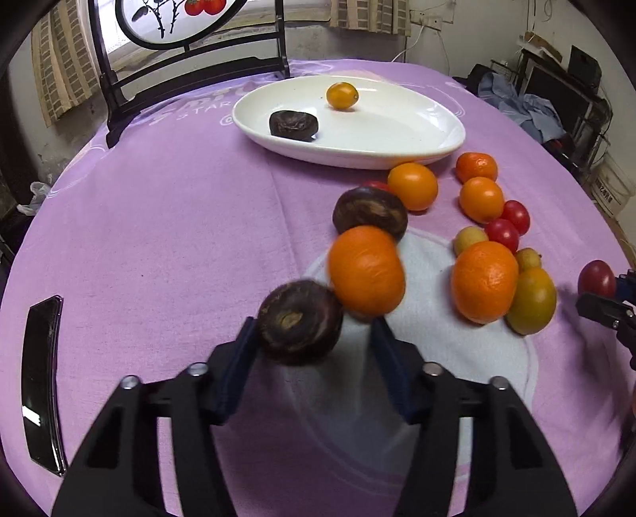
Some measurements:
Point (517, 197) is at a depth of 7.3 in.
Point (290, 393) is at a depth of 4.1 in.
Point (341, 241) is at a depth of 4.6 in.
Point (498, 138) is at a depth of 9.9 in.
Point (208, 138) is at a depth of 9.3 in.
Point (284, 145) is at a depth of 6.4 in.
